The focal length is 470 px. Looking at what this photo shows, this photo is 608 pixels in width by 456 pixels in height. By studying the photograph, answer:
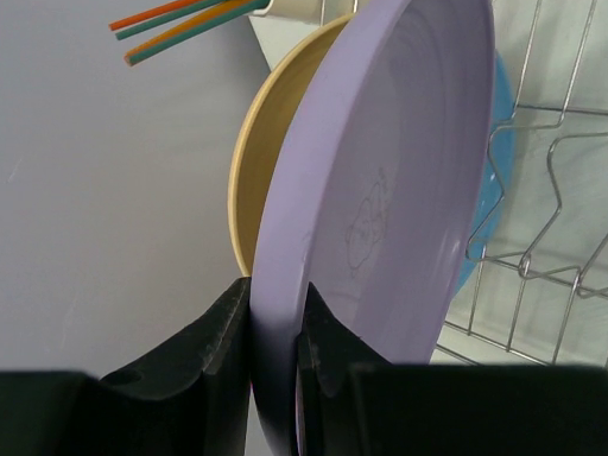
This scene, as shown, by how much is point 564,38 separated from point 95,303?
0.357 metres

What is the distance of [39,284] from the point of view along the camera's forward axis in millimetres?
300

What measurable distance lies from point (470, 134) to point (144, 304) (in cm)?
25.2

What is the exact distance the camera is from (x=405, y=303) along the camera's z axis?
230mm

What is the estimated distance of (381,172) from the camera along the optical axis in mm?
188

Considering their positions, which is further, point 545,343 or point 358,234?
point 545,343

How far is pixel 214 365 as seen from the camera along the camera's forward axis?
0.081m

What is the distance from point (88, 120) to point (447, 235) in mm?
289

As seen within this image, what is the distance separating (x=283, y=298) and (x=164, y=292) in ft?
0.899

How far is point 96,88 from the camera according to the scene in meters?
0.380

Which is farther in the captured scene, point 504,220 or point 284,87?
point 504,220

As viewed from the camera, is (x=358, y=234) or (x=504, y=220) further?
(x=504, y=220)

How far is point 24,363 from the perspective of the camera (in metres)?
0.278

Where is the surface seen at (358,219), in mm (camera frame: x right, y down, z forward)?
(21, -3, 180)

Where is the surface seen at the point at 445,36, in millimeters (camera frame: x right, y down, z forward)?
(54, -74, 180)

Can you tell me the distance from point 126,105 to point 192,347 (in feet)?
1.161

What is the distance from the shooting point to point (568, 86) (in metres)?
0.301

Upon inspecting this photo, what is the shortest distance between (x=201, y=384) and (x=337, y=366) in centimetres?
2.4

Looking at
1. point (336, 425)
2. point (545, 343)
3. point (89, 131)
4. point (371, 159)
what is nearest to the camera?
point (336, 425)

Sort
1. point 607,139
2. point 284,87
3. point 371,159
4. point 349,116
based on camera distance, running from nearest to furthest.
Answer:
1. point 349,116
2. point 371,159
3. point 284,87
4. point 607,139

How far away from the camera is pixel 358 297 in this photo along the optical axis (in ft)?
0.644

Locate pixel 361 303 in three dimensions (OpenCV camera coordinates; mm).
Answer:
(25, 32, 200)

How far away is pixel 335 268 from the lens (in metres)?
0.173
